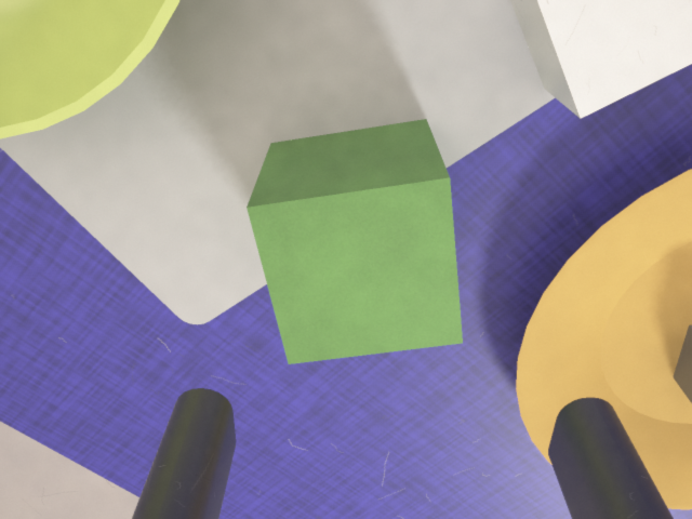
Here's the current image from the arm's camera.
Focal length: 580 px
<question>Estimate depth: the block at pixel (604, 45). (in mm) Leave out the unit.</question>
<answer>151</answer>
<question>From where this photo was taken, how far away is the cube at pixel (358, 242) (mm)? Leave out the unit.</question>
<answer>158</answer>
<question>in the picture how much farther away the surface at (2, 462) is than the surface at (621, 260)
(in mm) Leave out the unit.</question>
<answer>365</answer>
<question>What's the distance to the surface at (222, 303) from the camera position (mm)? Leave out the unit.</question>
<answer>232</answer>
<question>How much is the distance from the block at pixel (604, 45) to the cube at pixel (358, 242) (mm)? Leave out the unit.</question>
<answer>81</answer>
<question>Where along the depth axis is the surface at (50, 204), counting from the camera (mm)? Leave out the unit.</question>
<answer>213</answer>
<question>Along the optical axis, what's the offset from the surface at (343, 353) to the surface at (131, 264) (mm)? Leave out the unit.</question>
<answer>47</answer>
